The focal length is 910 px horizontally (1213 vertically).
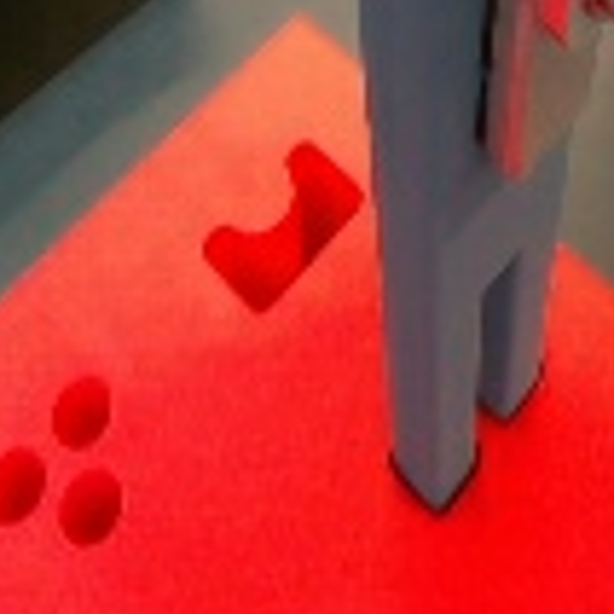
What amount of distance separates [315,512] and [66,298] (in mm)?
84

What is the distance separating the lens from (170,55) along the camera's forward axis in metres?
0.361

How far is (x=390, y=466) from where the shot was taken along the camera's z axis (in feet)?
0.728

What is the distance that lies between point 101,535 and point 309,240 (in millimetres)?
91

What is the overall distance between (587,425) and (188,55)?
0.206 m

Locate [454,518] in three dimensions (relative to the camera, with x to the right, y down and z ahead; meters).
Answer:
(0.035, 0.037, 0.214)

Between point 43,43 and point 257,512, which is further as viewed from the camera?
point 43,43

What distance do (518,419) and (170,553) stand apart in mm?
87

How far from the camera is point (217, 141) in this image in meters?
0.271

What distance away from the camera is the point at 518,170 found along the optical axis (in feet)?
0.439

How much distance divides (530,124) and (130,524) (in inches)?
5.24

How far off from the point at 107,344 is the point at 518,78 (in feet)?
0.491

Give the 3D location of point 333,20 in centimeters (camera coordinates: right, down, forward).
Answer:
(1.1, -8.6, 36.0)

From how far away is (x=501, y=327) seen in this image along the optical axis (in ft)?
0.650

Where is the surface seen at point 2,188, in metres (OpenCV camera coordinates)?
(-0.108, -0.033, 0.341)

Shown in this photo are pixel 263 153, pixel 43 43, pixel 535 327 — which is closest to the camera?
pixel 535 327

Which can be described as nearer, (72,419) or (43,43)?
(72,419)

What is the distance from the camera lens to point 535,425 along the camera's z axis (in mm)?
221

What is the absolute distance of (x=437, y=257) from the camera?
150 mm

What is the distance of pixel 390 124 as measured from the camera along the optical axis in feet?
0.447

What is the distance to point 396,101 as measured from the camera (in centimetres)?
13.2

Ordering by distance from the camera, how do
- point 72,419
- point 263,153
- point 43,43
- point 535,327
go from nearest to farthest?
point 535,327, point 72,419, point 263,153, point 43,43
